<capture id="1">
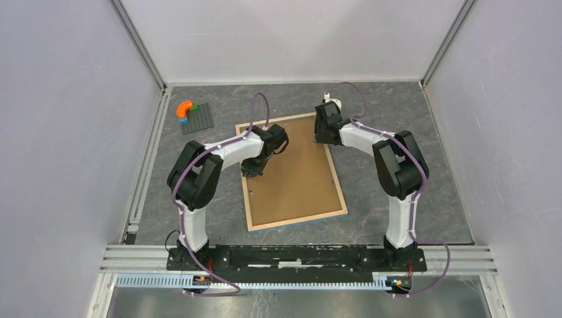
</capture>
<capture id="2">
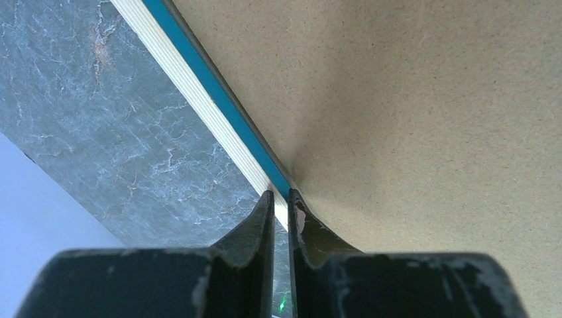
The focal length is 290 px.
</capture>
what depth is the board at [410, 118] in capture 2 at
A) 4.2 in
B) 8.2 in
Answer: A
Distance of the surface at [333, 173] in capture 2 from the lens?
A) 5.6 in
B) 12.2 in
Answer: A
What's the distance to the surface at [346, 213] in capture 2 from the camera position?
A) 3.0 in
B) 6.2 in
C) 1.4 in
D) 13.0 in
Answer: B
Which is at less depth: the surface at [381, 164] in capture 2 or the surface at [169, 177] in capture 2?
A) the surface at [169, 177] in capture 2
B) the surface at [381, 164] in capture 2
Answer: B
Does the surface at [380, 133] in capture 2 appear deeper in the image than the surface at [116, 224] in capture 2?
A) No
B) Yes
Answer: A
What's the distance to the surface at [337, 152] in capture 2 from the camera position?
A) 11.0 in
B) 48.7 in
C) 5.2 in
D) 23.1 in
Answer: C
